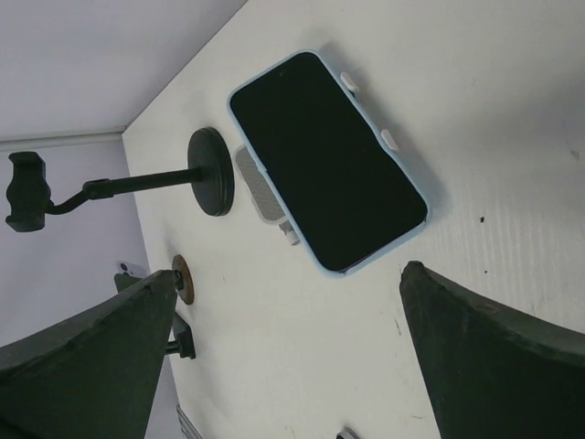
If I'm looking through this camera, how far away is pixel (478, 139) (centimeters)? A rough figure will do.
around 20 centimetres
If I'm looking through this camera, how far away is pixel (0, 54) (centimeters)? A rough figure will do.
around 42 centimetres
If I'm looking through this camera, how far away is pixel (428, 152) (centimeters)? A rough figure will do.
around 22 centimetres
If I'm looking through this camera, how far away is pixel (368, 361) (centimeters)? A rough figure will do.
around 31 centimetres
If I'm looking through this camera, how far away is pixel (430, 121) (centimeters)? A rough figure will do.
around 22 centimetres
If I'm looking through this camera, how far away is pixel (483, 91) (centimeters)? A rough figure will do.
around 19 centimetres
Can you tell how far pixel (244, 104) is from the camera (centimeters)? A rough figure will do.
around 26 centimetres
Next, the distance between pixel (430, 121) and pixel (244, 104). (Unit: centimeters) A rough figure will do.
around 12 centimetres
